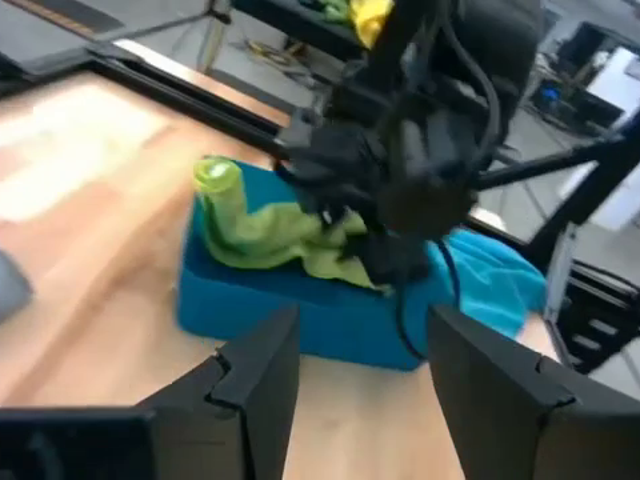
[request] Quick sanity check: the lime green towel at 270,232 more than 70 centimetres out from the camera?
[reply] no
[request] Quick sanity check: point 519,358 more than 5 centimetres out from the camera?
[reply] yes
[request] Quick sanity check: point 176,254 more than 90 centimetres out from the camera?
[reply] no
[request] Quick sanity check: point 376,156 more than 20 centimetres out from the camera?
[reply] yes
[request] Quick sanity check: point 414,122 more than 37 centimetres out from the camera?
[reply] no
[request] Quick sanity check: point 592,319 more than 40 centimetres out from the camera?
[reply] yes
